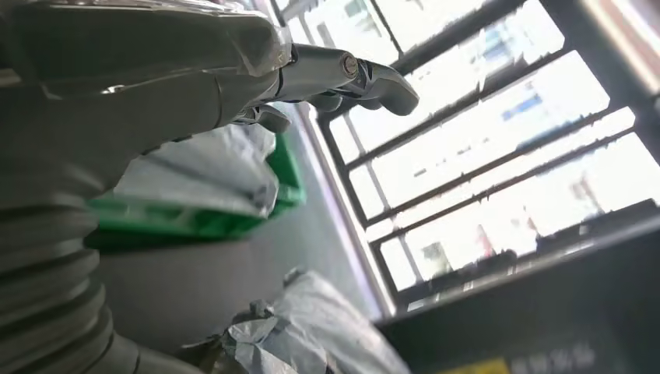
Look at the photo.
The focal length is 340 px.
sensor-to-spot at (330, 22) distance (metres) = 1.57
measured depth of the spot at (365, 197) (metres) = 1.66
the spot at (365, 197)–the spot at (330, 22) distance (metres) = 0.84
